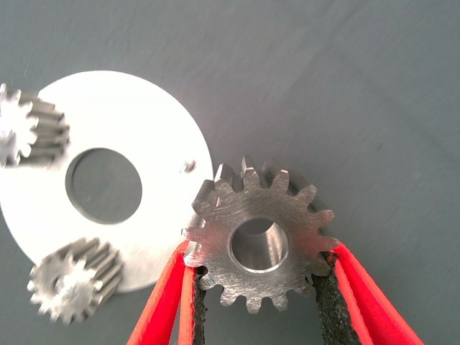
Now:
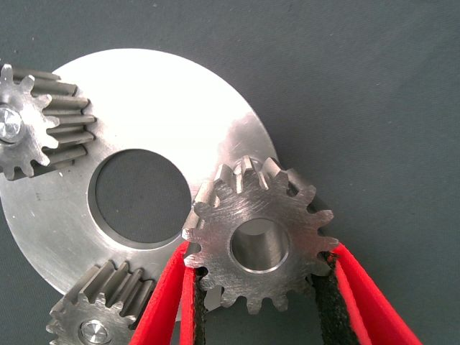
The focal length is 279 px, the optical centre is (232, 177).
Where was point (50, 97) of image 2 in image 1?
[33, 108]
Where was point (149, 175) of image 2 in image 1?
[111, 166]
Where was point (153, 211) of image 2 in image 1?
[116, 195]
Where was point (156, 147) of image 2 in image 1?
[114, 144]
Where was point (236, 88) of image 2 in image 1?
[171, 97]
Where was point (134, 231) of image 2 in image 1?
[102, 212]
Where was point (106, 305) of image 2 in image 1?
[75, 261]
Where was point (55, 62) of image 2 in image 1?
[40, 88]
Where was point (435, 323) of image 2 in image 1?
hidden
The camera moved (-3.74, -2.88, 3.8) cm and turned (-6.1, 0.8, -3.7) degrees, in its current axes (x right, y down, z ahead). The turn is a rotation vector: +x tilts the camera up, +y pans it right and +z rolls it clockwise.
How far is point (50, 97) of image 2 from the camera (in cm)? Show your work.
Same point in image 1: (33, 108)
Lens distortion: small
Corrected for the turn = (33, 108) rotated by (6.1, -0.8, 3.7) degrees = (26, 61)
Disparity in y = 61 - 97 = -36 px
Pixels from centre = 61 - 177 = -116 px
Depth = (focal length × move down - pixels from centre × move ahead) / disparity = (279 × (-2.88) - (-116) × 3.8) / (-36) = (-803.52 - (-440.8)) / (-36) = -362.72 / (-36) = 10.1 cm
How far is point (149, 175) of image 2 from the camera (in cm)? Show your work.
Same point in image 1: (111, 166)
Lens distortion: small
Corrected for the turn = (111, 166) rotated by (6.1, -0.8, 3.7) degrees = (107, 128)
Disparity in y = 128 - 175 = -47 px
Pixels from centre = 128 - 177 = -49 px
Depth = (focal length × move down - pixels from centre × move ahead) / disparity = (279 × (-2.88) - (-49) × 3.8) / (-47) = (-803.52 - (-186.2)) / (-47) = -617.32 / (-47) = 13.1 cm
